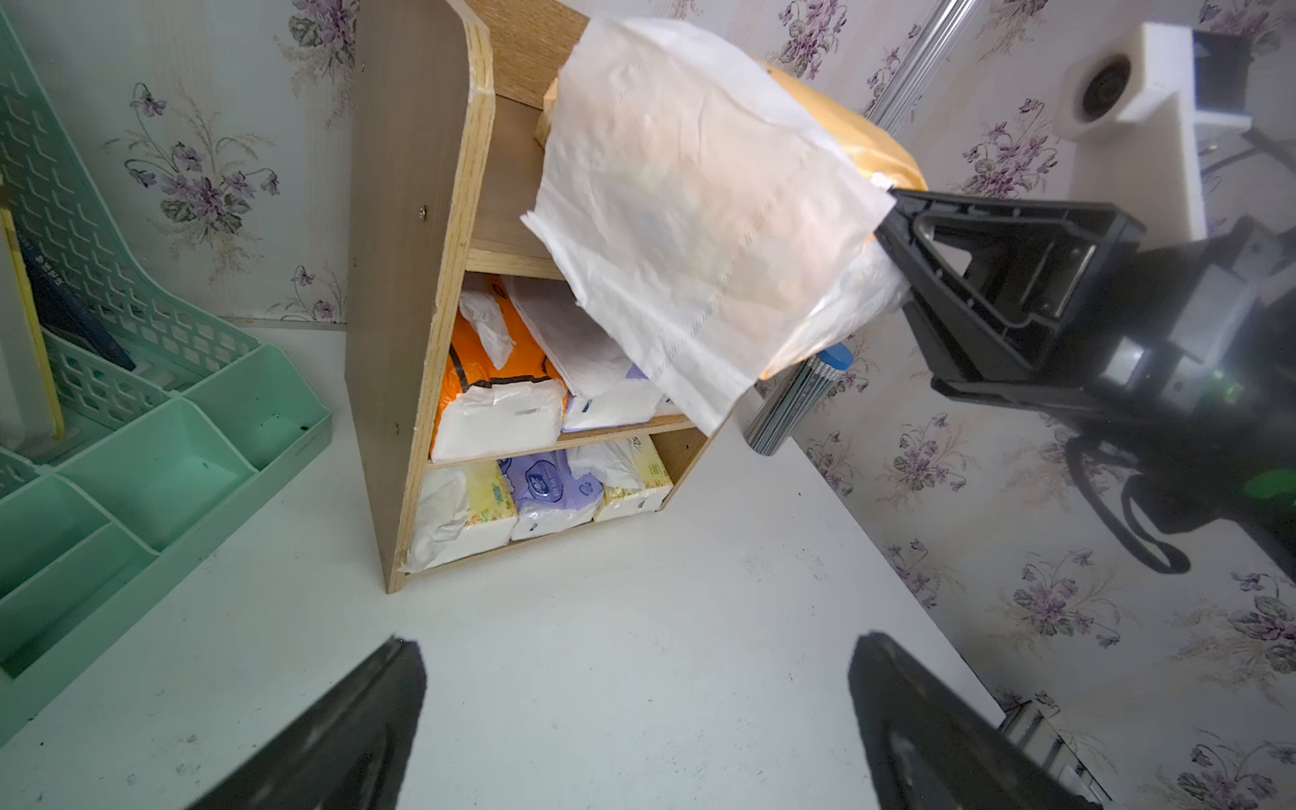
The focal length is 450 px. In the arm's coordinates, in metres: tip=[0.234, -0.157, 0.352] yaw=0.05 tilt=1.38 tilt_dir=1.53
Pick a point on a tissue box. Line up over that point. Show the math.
Tissue box: at (623, 501)
Where the gripper would land: below the picture
Error right in the picture: about 0.110 m
Error up in the picture: about 0.283 m
Picture right, in the arm's axes = (cos(yaw), sin(yaw)) = (cos(0.05), sin(0.05)) = (0.999, 0.050)
Picture up, in the arm's axes = (-sin(yaw), cos(yaw)) = (-0.050, 0.999)
Move = error right * picture right + error up * picture up = 0.110 * (0.999, 0.050) + 0.283 * (-0.050, 0.999) = (0.096, 0.288) m
New position = tip + move = (0.234, -0.157) + (0.096, 0.288) = (0.330, 0.131) m
Distance to move = sqrt(0.096^2 + 0.288^2) = 0.304 m
Lined up before moving (within 0.02 m)? 0.304 >= 0.02, so no
